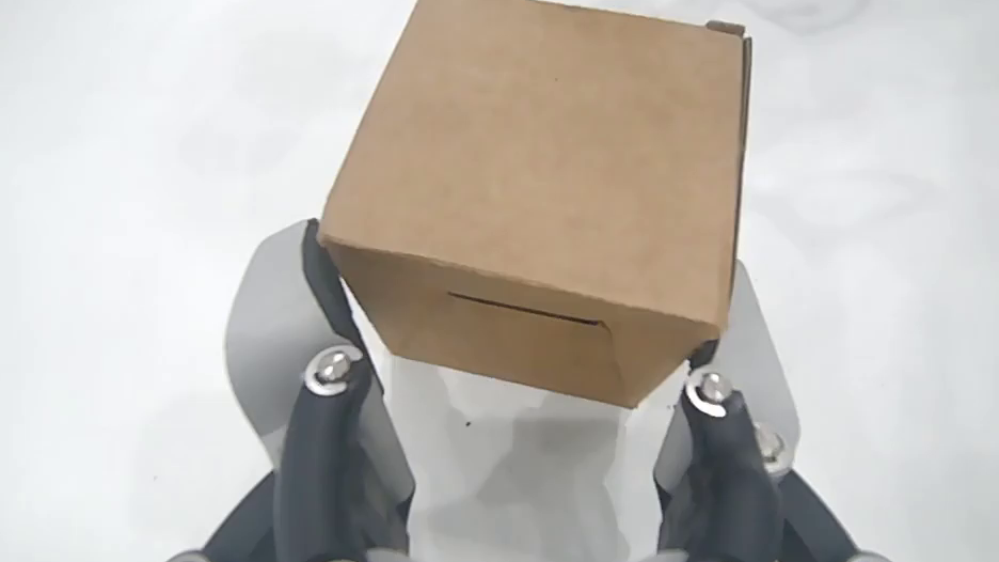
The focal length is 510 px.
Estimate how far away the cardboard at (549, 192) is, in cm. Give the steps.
True span ~ 7.6 cm
Endpoints: (346, 157), (736, 226)
Span in pixels = sqrt((736 - 346)**2 + (226 - 157)**2) = 396 px
Depth = focal length * true span / span in pixels = 510 * 7.6 / 396 = 9.8 cm
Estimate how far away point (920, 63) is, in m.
0.239
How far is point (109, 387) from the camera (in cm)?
16.0
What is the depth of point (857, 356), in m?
0.171
